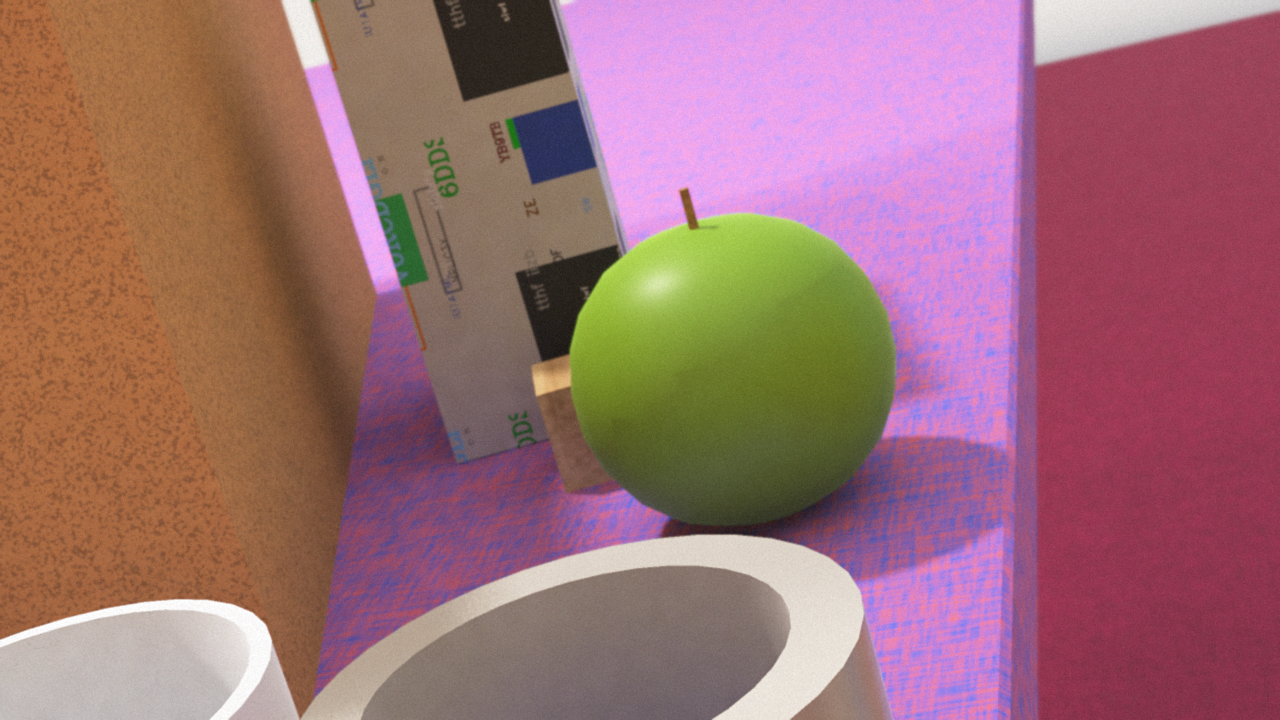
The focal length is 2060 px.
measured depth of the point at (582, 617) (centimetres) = 38.8
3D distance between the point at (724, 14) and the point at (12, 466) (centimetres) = 91.8
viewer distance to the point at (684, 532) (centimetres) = 52.2
